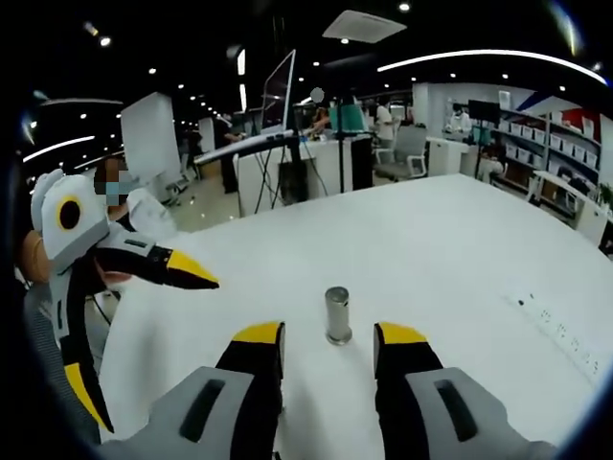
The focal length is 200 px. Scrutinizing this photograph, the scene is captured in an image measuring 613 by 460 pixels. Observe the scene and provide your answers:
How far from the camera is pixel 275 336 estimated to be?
3.59 inches

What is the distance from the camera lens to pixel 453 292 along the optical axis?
0.210 metres

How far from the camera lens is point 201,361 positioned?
0.510 ft

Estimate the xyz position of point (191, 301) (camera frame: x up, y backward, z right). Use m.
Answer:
(-0.095, -0.233, -0.181)

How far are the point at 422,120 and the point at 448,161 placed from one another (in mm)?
2939

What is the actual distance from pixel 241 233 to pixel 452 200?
0.535 metres

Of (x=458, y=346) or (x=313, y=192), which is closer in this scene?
(x=458, y=346)

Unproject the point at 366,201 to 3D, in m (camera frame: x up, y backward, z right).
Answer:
(0.079, -0.481, 0.114)

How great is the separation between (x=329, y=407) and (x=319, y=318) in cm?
10.1

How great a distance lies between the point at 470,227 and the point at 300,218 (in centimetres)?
36.8

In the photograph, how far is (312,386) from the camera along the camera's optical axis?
140 millimetres

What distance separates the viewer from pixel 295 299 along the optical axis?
23.6 cm

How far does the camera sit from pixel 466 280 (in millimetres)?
223

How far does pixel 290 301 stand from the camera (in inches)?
9.17

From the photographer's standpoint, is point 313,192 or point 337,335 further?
point 313,192

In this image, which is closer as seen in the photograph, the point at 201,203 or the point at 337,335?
the point at 337,335

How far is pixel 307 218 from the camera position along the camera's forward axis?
1.387 ft

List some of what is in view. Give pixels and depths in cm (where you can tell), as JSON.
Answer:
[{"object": "white power strip", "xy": [559, 331]}, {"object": "bare pin", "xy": [337, 315], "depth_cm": 15.7}]
